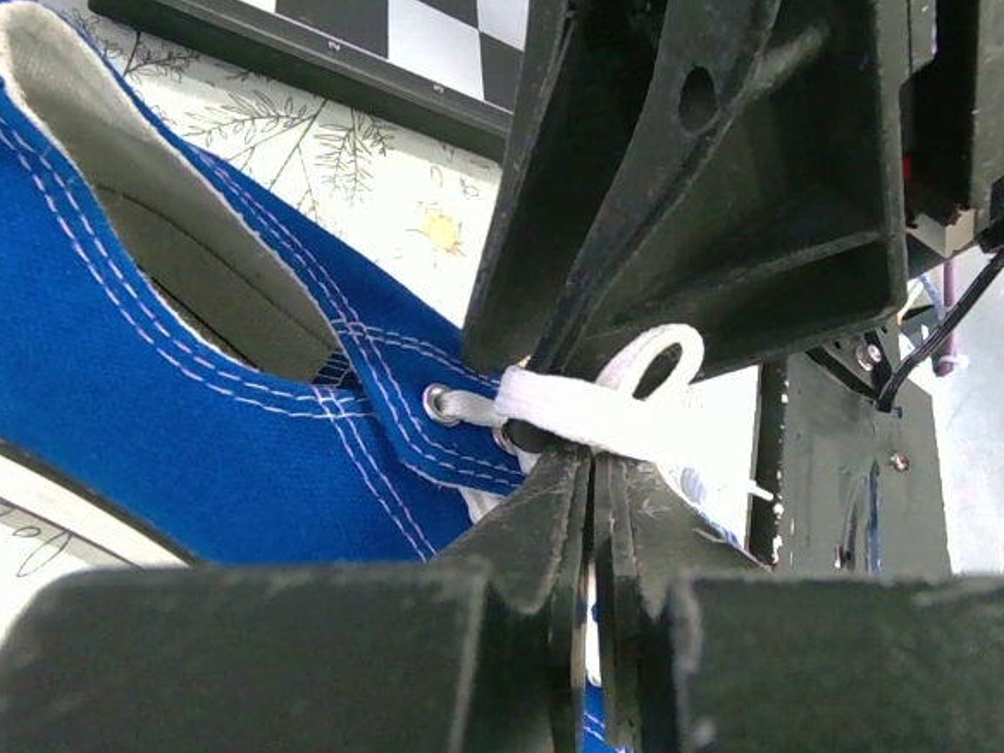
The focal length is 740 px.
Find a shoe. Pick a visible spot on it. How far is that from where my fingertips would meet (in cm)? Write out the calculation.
Where the fingertips would meet: pixel (602, 440), depth: about 14.9 cm
Shoe: pixel (161, 364), depth: about 12.3 cm
Ahead = object depth - fingertip depth = 12.3 - 14.9 = -2.6 cm
Right of the fingertips: about -7.3 cm
Down from the fingertips: about -1.6 cm
Total distance = sqrt(ahead^2 + right^2 + down^2) = sqrt((-2.6)^2 + (-7.3)^2 + (-1.6)^2) = 7.9 cm
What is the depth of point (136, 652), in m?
0.031
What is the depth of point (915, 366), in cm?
40.1
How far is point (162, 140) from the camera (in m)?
0.126
